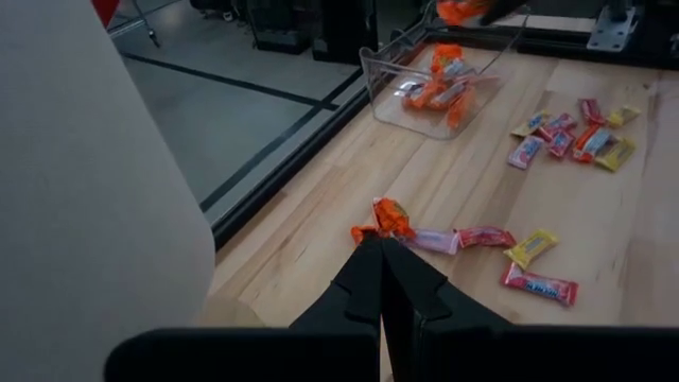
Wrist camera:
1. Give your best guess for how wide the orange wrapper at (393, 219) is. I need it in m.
My estimate is 0.035 m.
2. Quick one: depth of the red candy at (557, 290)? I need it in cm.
Estimated at 31.3 cm.
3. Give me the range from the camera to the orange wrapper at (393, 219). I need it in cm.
Roughly 38.0 cm.
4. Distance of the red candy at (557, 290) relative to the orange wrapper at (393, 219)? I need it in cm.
Roughly 16.8 cm.
